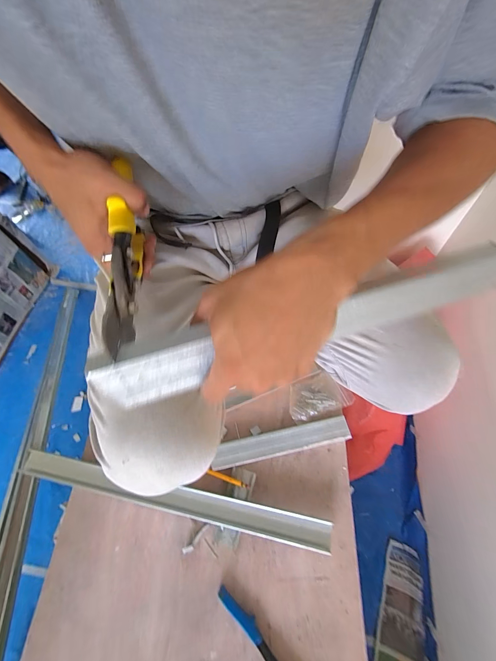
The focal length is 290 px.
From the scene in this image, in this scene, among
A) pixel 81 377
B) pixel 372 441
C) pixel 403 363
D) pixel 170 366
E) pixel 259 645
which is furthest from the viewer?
pixel 81 377

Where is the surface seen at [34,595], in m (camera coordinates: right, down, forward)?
(-0.821, 1.022, 1.105)

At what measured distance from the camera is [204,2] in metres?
0.15

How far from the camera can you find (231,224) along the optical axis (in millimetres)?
396

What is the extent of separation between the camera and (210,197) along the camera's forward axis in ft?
1.15

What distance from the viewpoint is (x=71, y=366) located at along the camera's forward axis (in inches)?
61.52

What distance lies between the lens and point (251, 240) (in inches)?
16.59

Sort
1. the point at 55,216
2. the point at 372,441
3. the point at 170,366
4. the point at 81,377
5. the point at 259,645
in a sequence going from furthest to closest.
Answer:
1. the point at 55,216
2. the point at 81,377
3. the point at 372,441
4. the point at 259,645
5. the point at 170,366

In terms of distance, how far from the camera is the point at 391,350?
1.060 feet

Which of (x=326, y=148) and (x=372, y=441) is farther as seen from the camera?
(x=372, y=441)

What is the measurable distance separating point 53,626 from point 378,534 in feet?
3.62

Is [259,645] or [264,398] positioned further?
[264,398]

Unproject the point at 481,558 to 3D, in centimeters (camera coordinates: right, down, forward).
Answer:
(63.9, 62.6, 78.2)

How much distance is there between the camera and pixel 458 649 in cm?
78.9

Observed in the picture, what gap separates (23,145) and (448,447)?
4.325 ft

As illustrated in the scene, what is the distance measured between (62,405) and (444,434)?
1.70m

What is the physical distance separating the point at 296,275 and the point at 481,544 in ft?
3.49

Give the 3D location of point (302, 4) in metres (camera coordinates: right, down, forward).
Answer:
(0.031, -0.188, 0.165)

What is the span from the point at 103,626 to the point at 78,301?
5.536 feet

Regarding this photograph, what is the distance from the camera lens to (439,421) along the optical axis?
42.28 inches

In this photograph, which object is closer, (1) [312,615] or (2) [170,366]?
(2) [170,366]

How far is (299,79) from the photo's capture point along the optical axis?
207mm

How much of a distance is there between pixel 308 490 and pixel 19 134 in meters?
0.70
